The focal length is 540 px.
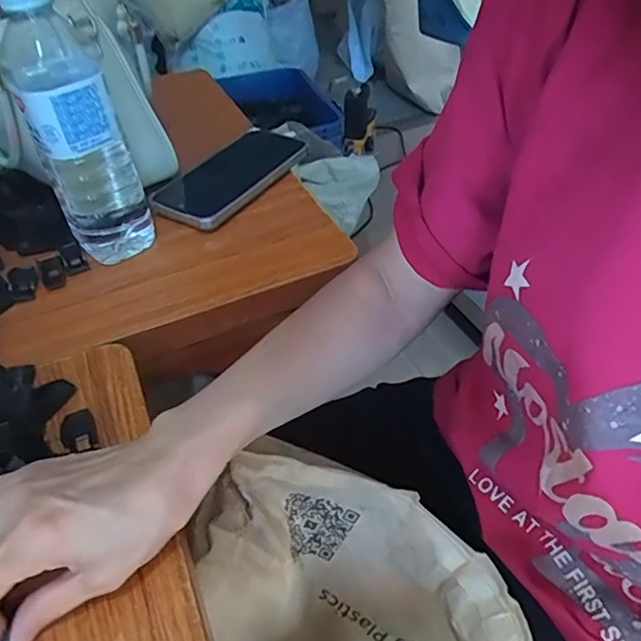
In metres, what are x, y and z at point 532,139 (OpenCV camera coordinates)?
(0.089, -0.076, 0.227)

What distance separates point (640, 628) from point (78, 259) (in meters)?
0.473

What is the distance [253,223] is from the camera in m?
0.505

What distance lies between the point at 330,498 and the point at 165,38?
1.289 metres

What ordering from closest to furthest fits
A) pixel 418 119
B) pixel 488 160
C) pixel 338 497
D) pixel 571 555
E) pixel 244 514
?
pixel 488 160, pixel 571 555, pixel 244 514, pixel 338 497, pixel 418 119

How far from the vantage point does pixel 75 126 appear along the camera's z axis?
38.5cm

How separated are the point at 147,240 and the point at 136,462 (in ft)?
0.914

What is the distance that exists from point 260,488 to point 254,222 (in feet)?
0.797

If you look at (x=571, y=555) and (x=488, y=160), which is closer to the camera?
(x=488, y=160)

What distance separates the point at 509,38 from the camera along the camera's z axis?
22.7 cm

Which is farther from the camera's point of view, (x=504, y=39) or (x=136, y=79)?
(x=136, y=79)

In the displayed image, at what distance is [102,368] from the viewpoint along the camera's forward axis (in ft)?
1.247

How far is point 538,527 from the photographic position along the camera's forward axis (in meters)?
0.332

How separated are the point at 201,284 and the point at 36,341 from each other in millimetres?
129

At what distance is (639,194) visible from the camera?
0.185 meters

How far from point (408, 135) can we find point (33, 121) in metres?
1.515

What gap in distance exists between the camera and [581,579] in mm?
315

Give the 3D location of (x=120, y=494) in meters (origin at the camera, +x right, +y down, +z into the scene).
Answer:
(-0.092, 0.080, 0.250)

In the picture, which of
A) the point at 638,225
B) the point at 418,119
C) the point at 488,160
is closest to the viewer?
the point at 638,225

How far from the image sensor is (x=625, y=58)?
19.2 centimetres

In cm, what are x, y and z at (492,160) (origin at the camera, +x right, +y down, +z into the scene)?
(8.1, -7.6, 25.6)

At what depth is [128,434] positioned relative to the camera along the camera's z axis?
347mm

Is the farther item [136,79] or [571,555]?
[136,79]
